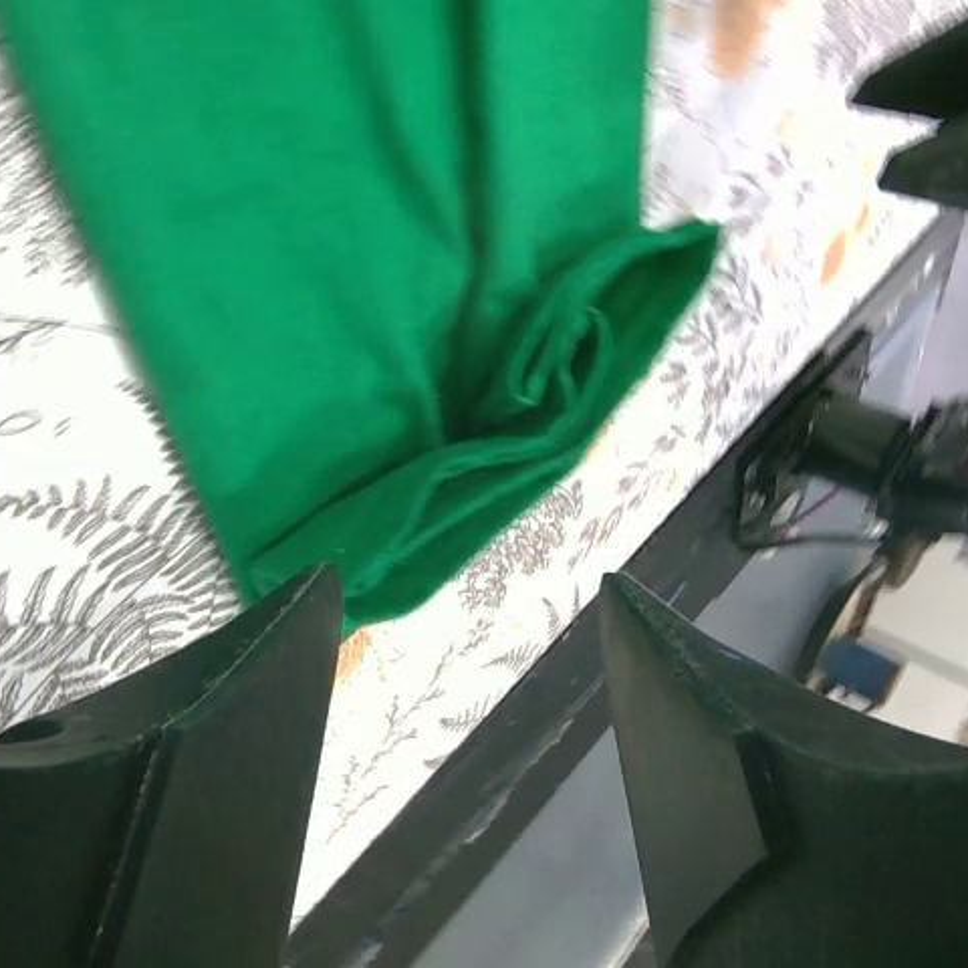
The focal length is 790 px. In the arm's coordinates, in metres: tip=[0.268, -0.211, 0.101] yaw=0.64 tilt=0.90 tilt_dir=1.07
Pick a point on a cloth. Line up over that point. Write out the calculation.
Cloth: pixel (251, 150)
Spot straight below the gripper: (227, 454)
Offset right in the image: about 0.020 m
Offset up in the image: about 0.067 m
Image right, in the arm's axes = (cos(yaw), sin(yaw)) = (cos(0.64), sin(0.64)) = (0.802, 0.597)
Image up, in the arm's axes = (-sin(yaw), cos(yaw)) = (-0.597, 0.802)
Move = offset right * image right + offset up * image up = 0.020 * (0.802, 0.597) + 0.067 * (-0.597, 0.802) = (-0.024, 0.066) m
New position = tip + move = (0.268, -0.211) + (-0.024, 0.066) = (0.244, -0.145) m
Distance to move = sqrt((-0.024)^2 + 0.066^2) = 0.070 m
Lined up already (within 0.02 m)? 0.070 >= 0.02, so no
